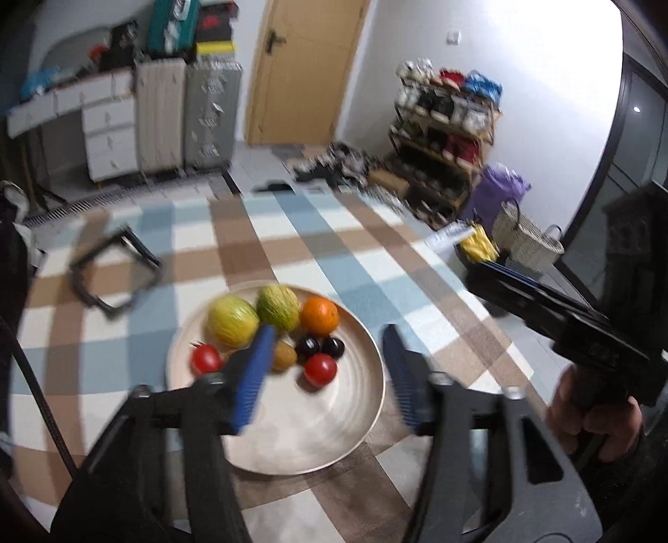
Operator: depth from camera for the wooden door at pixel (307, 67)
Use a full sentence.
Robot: The distance from the camera to the wooden door at pixel (307, 67) is 1.773 m.
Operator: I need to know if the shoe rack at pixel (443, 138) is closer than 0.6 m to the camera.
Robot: Nope.
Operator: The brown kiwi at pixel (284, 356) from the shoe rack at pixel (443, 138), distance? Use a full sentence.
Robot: The straight-line distance between the brown kiwi at pixel (284, 356) and the shoe rack at pixel (443, 138) is 1.640 m.
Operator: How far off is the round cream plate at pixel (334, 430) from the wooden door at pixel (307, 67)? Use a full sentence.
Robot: The 3D distance between the wooden door at pixel (307, 67) and the round cream plate at pixel (334, 430) comes to 2.440 m.
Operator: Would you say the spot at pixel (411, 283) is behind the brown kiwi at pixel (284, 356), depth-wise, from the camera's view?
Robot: Yep.
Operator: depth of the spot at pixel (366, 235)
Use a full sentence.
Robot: In camera coordinates, the spot at pixel (366, 235) has a depth of 0.450 m.
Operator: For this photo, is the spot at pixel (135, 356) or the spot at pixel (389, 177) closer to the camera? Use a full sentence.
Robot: Of the spot at pixel (389, 177) and the spot at pixel (135, 356), the one nearer the lens is the spot at pixel (135, 356).
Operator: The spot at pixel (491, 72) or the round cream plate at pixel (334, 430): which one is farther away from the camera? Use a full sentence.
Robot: In terms of distance to the camera, between the spot at pixel (491, 72) and the round cream plate at pixel (334, 430) the larger belongs to the spot at pixel (491, 72).
